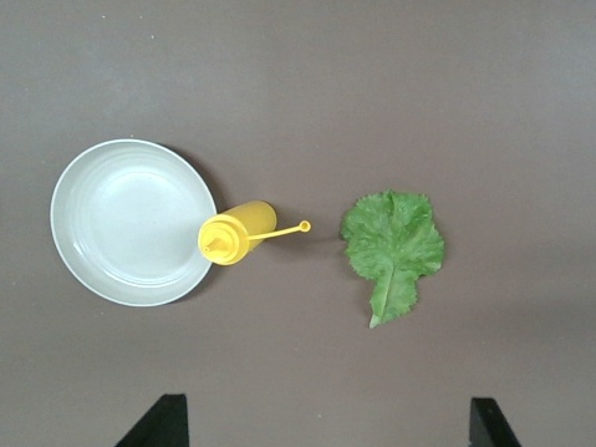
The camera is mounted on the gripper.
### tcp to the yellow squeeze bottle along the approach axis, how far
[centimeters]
27.0

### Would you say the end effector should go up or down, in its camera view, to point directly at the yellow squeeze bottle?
up

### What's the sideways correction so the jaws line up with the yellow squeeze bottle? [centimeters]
left: 10.4

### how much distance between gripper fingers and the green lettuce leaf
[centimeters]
41.2

